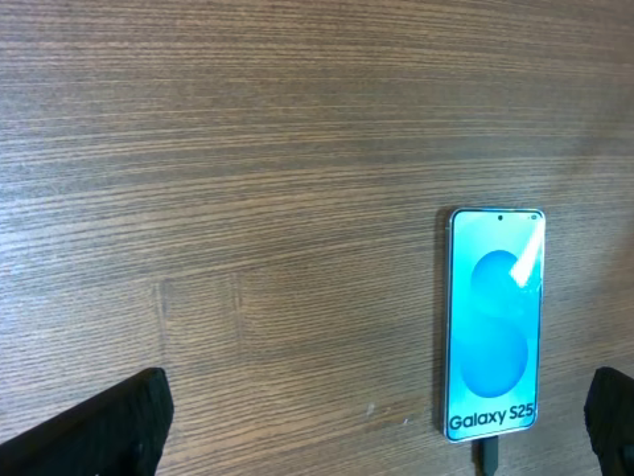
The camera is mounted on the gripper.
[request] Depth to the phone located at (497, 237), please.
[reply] Approximately 26.7 centimetres.
